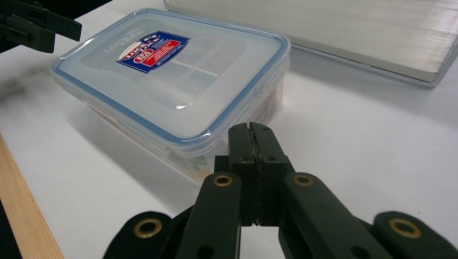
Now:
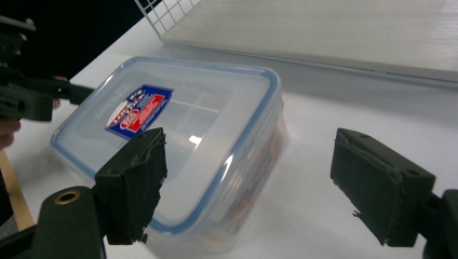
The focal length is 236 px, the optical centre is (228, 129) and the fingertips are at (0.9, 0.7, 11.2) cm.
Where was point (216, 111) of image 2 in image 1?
[232, 58]
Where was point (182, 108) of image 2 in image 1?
[198, 53]
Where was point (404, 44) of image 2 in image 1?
[388, 45]
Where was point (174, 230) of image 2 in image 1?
[183, 143]
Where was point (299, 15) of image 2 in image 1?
[303, 7]
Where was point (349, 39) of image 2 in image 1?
[344, 34]
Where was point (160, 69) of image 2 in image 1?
[174, 21]
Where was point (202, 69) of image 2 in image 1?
[218, 26]
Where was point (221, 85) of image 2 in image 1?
[237, 40]
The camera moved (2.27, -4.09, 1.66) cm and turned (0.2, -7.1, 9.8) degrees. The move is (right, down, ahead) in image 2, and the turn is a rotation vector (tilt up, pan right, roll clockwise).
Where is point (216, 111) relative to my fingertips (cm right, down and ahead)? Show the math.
Same point in image 1: (232, 58)
Lens distortion: small
Corrected for the turn = (232, 58) rotated by (-0.2, 7.1, -9.8) degrees = (249, 56)
Parallax in y = 56 - 111 = -55 px
Pixels from centre = 56 - 129 = -73 px
Depth = (focal length * move down - pixels from centre * move ahead) / parallax = (236 * (-4.09) - (-73) * 1.66) / (-55) = (-965.24 - (-121.18)) / (-55) = -844.06 / (-55) = 15.3 cm
Right of the camera = (x - centre x) * depth / focal length = (216 - 228) * 15.3 / 236 = -0.8 cm
Down from the camera = (y - centre y) * depth / focal length = (111 - 129) * 15.3 / 236 = -1.2 cm
From the fingertips = (right, down, depth) - fingertips = (-0.8, -1.2, 15.3) - (0.9, 0.7, 11.2) = (-1.7, -1.9, 4.1) cm
Between the fingers? no
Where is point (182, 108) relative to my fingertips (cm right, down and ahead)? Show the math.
Same point in image 1: (198, 53)
Lens distortion: small
Corrected for the turn = (198, 53) rotated by (-0.2, 7.1, -9.8) degrees = (215, 58)
Parallax in y = 58 - 108 = -50 px
Pixels from centre = 58 - 129 = -71 px
Depth = (focal length * move down - pixels from centre * move ahead) / parallax = (236 * (-4.09) - (-71) * 1.66) / (-50) = (-965.24 - (-117.86)) / (-50) = -847.38 / (-50) = 16.9 cm
Right of the camera = (x - centre x) * depth / focal length = (182 - 228) * 16.9 / 236 = -3.3 cm
Down from the camera = (y - centre y) * depth / focal length = (108 - 129) * 16.9 / 236 = -1.5 cm
From the fingertips = (right, down, depth) - fingertips = (-3.3, -1.5, 16.9) - (0.9, 0.7, 11.2) = (-4.2, -2.2, 5.7) cm
Between the fingers? no
